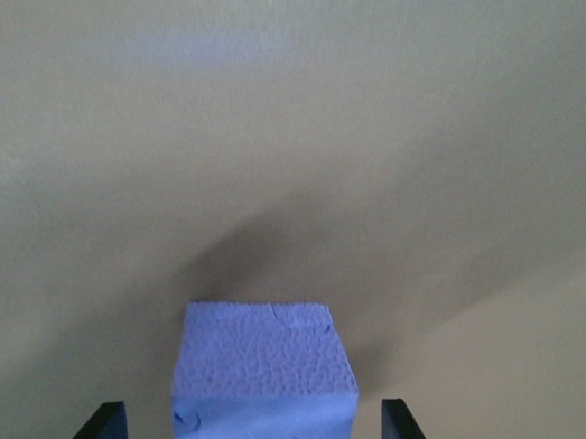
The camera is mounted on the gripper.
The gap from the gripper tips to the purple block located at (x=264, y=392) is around 4.1 centimetres.
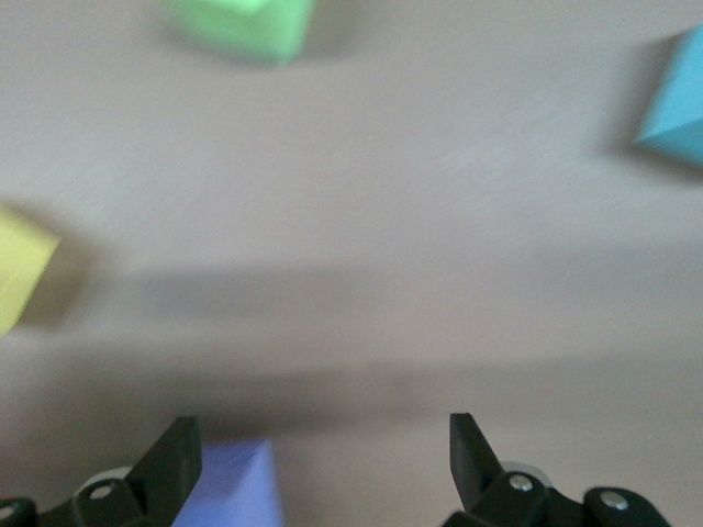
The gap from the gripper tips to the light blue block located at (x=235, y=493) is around 8.5 centimetres.
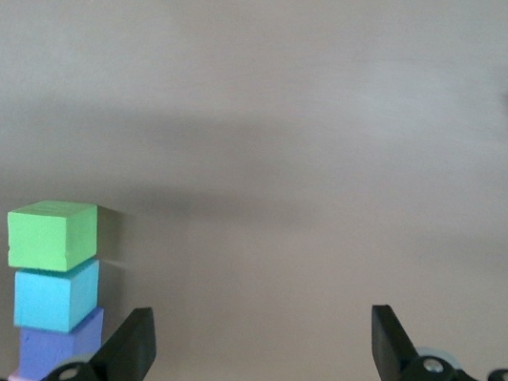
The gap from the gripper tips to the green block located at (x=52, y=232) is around 30.1 centimetres.
